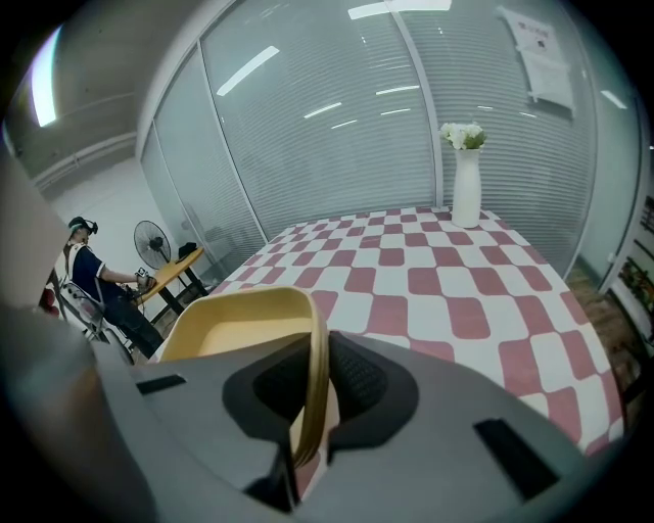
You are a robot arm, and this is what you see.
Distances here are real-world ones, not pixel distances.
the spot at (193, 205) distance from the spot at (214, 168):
618 mm.
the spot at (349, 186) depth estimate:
699 mm.
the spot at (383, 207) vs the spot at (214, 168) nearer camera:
The spot at (383, 207).
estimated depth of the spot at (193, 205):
1209 mm.
